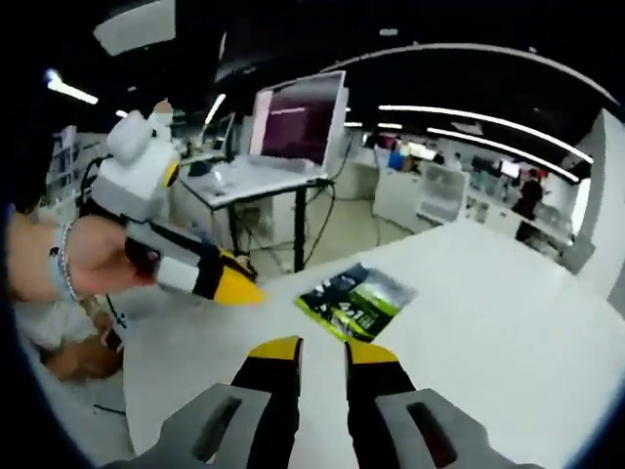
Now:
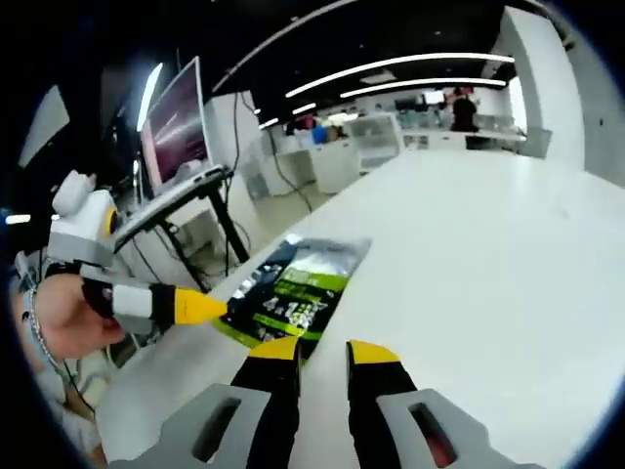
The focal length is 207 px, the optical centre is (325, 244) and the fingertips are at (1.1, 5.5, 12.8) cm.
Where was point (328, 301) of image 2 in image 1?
[380, 321]
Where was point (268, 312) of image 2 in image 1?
[342, 311]
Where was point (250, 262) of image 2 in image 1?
[325, 266]
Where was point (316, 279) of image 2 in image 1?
[377, 302]
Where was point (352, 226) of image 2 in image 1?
[407, 270]
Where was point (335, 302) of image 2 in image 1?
[386, 321]
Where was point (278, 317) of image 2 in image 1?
[349, 316]
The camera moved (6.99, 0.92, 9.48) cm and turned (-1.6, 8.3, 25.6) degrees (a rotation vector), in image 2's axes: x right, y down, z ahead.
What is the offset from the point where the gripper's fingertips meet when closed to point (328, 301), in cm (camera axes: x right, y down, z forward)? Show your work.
In image 1: (380, 321)
Lens distortion: too large to triangulate
Depth ≈ 16.9 cm
Right of the camera ≈ 0.3 cm
Down from the camera ≈ 4.8 cm
From the fingertips = (right, down, depth) - fingertips = (0.3, 4.8, 16.9) - (1.1, 5.5, 12.8) = (-0.8, -0.7, 4.1) cm
Would the fingertips close on that exact spot? no
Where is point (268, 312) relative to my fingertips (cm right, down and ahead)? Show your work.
In image 1: (342, 311)
Lens distortion: too large to triangulate
Depth ≈ 17.3 cm
Right of the camera ≈ -5.1 cm
Down from the camera ≈ 6.1 cm
From the fingertips = (right, down, depth) - fingertips = (-5.1, 6.1, 17.3) - (1.1, 5.5, 12.8) = (-6.2, 0.6, 4.5) cm
Would the fingertips close on that exact spot? no
